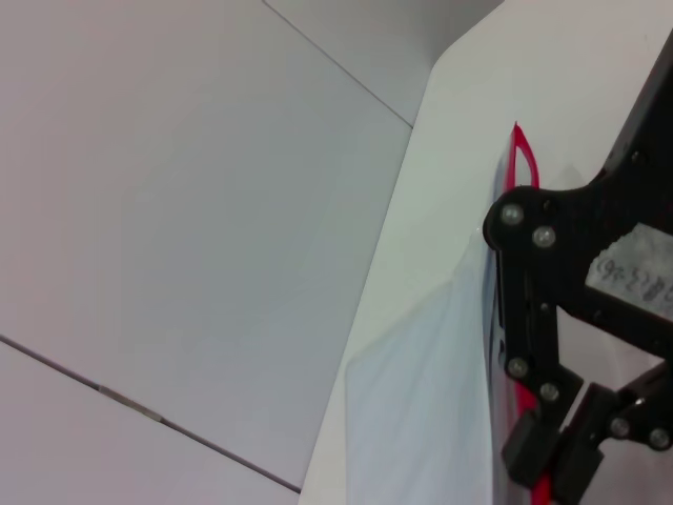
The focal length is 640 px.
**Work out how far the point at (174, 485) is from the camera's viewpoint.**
Around 42.5 cm.

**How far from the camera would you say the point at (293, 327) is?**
Estimated at 52.1 cm.

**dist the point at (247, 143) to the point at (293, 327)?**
The distance is about 16.2 cm.

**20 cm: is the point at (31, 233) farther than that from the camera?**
Yes

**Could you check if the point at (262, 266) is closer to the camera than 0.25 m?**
No

